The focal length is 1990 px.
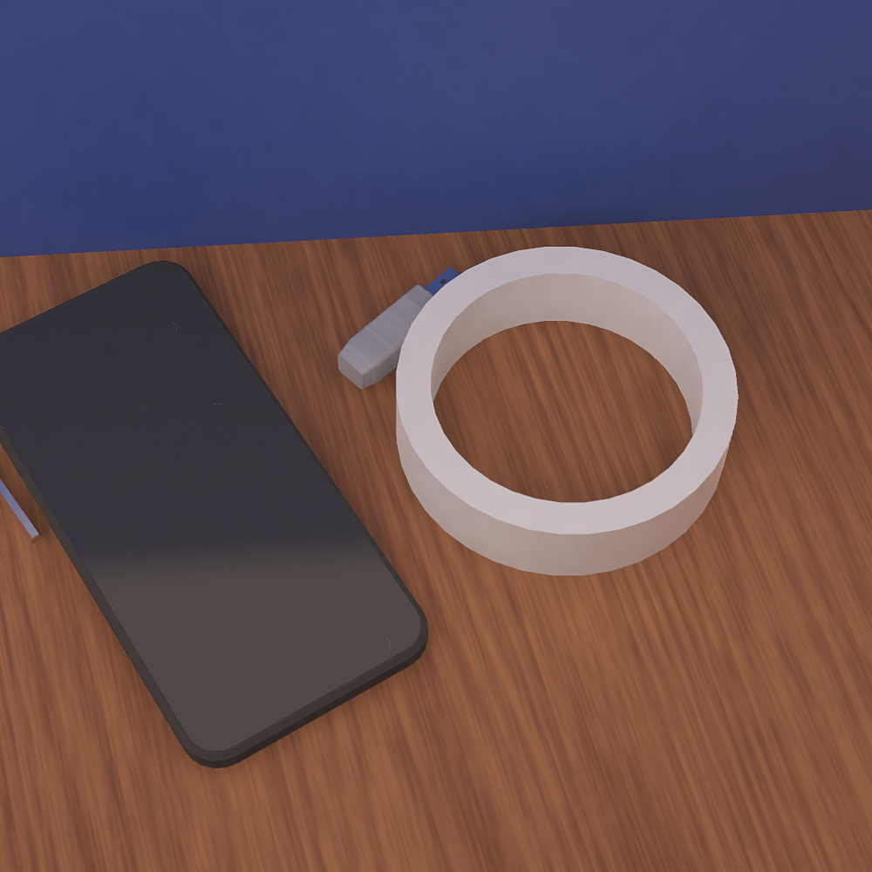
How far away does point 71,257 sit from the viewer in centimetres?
60.3

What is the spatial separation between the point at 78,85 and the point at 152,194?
0.051 m

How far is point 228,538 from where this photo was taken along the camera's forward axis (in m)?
0.544

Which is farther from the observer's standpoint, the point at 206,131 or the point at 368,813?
the point at 206,131

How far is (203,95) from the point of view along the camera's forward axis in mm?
548

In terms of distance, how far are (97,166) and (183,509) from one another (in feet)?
0.340

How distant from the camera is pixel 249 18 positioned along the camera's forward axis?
1.718ft

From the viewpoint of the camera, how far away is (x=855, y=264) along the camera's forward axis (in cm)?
60.6

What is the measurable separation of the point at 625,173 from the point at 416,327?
8.4 centimetres

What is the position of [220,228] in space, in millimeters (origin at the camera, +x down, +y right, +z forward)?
(-63, -65, 599)

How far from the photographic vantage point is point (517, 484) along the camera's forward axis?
1.851ft

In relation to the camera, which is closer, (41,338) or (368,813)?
(368,813)

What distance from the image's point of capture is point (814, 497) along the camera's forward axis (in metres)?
0.563

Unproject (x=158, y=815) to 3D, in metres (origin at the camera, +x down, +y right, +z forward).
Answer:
(0.098, -0.071, 0.512)

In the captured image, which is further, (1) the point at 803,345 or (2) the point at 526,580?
(1) the point at 803,345

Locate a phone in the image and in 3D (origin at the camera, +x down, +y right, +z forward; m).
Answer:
(199, 515), at (0.022, -0.065, 0.548)

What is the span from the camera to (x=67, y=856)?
506 millimetres

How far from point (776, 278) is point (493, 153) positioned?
9.6cm
